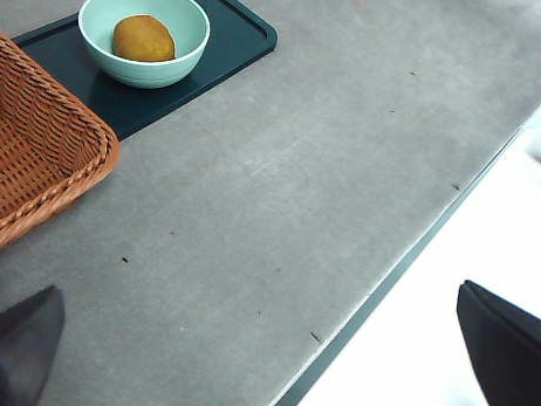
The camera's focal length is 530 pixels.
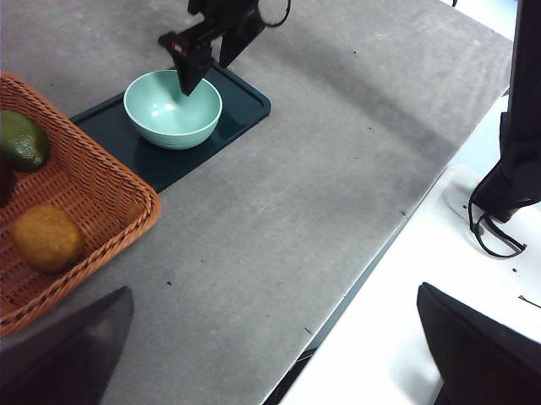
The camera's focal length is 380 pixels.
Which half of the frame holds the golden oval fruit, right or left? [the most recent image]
left
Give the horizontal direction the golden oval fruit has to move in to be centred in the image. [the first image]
right
